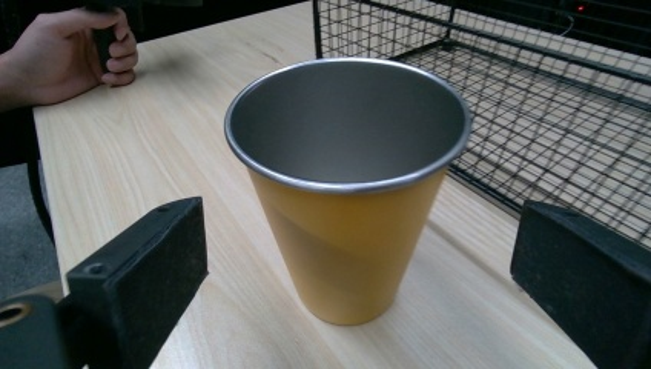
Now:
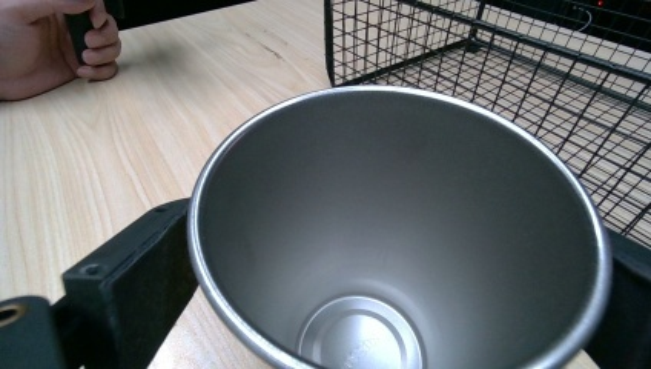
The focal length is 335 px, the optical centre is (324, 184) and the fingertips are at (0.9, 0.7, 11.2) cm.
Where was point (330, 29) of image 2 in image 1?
[319, 33]
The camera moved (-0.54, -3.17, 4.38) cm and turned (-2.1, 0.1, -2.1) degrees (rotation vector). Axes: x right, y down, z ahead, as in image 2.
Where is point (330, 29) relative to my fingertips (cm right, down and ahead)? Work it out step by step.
In image 1: (319, 33)
Lens distortion: small, but there's too little parallax to triangulate reliably
Depth ≈ 27.2 cm
Right of the camera = (x - centre x) * depth / focal length = (330 - 324) * 27.2 / 335 = 0.5 cm
Down from the camera = (y - centre y) * depth / focal length = (29 - 184) * 27.2 / 335 = -12.6 cm
Offset = (right, down, depth) - fingertips = (0.5, -12.6, 27.2) - (0.9, 0.7, 11.2) = (-0.4, -13.3, 16.0) cm
Between the fingers? no
